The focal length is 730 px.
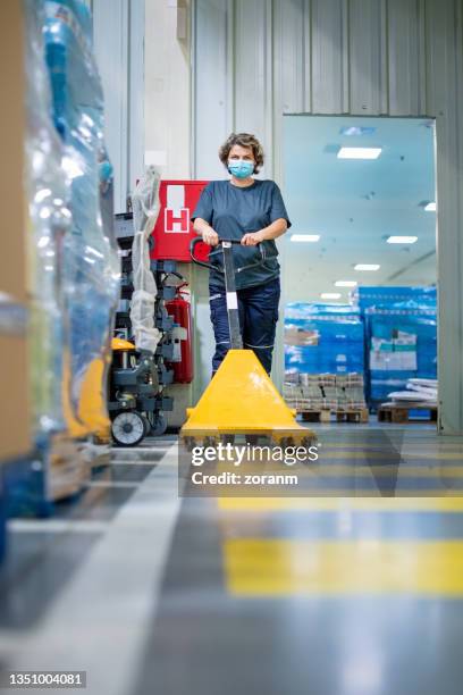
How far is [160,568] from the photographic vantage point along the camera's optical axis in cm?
96

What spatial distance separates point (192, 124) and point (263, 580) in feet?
20.4

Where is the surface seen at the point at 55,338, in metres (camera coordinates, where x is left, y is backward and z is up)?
(0.17, -0.71, 0.01)

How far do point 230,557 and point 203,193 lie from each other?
366 centimetres

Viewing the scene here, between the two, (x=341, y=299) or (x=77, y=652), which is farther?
(x=341, y=299)

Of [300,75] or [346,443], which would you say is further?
[300,75]

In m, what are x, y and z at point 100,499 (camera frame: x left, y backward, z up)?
(0.16, -0.87, -0.18)

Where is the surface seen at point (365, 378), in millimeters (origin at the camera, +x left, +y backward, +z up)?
(-2200, -11875, -510)

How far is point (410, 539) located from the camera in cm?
150

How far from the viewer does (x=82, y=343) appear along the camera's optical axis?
1235mm

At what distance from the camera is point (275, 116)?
6898mm

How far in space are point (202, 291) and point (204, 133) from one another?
150 centimetres

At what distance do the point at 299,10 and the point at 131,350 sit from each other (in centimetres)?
413

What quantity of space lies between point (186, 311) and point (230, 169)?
193 cm

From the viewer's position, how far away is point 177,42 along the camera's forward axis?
6820mm

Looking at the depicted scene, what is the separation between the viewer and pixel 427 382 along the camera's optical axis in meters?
10.1

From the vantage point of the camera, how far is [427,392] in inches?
387

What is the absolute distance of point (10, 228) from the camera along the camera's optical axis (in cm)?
54

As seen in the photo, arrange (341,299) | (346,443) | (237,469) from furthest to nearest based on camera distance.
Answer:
(341,299)
(346,443)
(237,469)

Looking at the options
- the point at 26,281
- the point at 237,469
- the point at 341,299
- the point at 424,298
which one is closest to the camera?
the point at 26,281

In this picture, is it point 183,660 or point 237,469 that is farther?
point 237,469

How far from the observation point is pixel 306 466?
10.4 ft

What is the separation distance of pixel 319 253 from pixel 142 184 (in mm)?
14392
